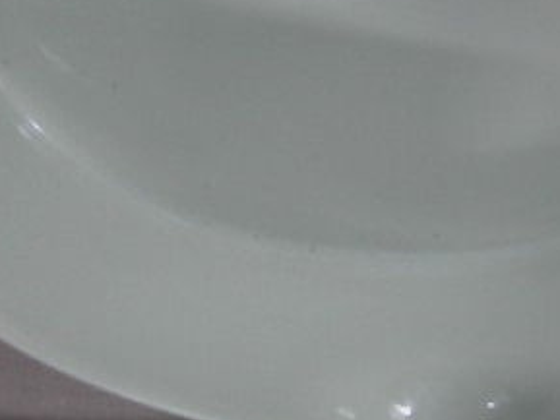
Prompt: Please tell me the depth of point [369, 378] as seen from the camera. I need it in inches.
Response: about 6.2 in

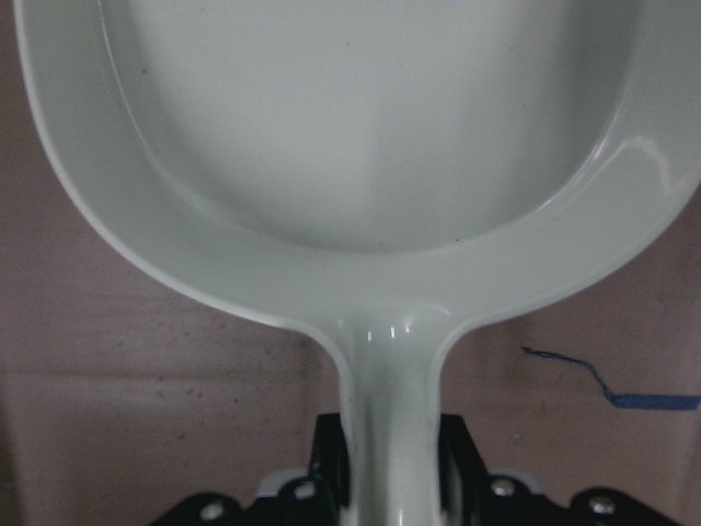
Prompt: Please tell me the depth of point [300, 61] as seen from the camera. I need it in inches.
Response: about 7.7 in

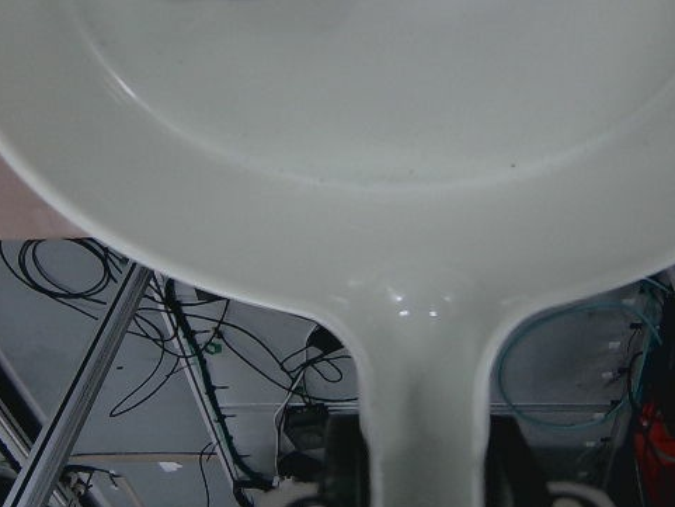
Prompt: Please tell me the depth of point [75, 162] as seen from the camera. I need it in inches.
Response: about 6.1 in

